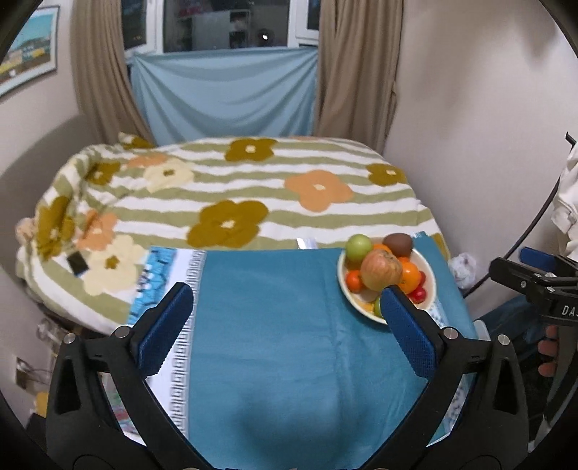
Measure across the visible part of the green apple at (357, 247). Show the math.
Actual span ~ 5.2 cm
Opposite edges: (347, 259), (367, 236)
Span in the image = sqrt((367 - 347)**2 + (259 - 236)**2) = 30 px
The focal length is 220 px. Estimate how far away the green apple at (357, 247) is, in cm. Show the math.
Distance from the camera = focal length * actual span / span in the image = 220 * 5.2 / 30 = 38.1 cm
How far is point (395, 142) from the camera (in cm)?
127.9
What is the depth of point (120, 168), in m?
0.922
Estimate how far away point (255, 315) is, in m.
0.338
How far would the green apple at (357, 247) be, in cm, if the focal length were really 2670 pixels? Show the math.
Distance from the camera = focal length * actual span / span in the image = 2670 * 5.2 / 30 = 462.8 cm
